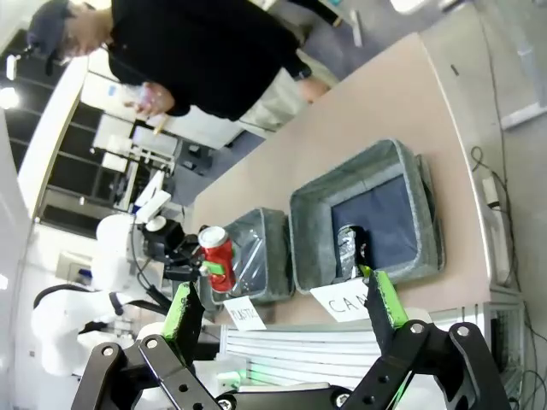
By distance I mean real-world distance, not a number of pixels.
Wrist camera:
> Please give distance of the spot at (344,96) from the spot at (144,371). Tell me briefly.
Straight line: 77.4cm.
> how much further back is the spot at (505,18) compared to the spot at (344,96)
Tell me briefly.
It's 32.5cm deeper.
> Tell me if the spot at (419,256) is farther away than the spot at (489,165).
no
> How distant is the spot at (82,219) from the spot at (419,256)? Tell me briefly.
Close to 558.2cm.
